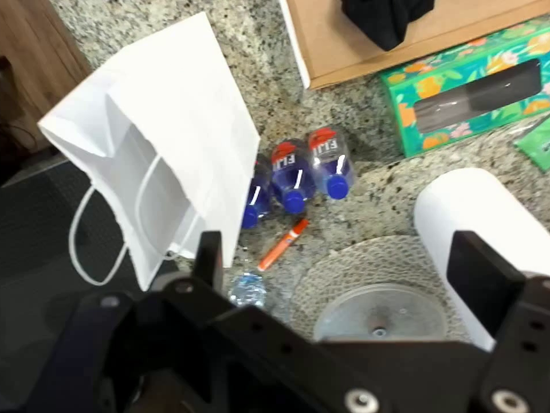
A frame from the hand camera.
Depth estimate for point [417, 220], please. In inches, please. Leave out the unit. 27.0
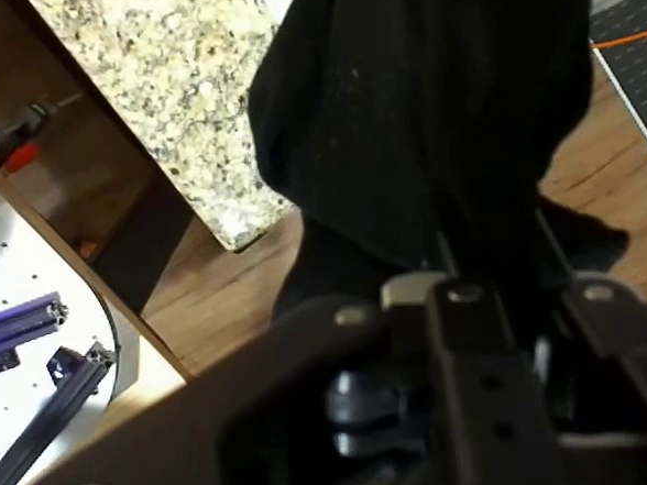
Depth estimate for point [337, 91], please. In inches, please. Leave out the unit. 6.3
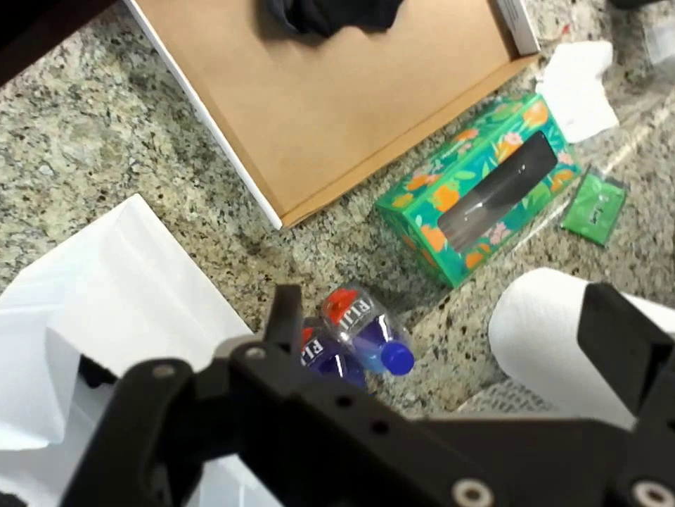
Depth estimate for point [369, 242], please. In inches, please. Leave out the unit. 26.7
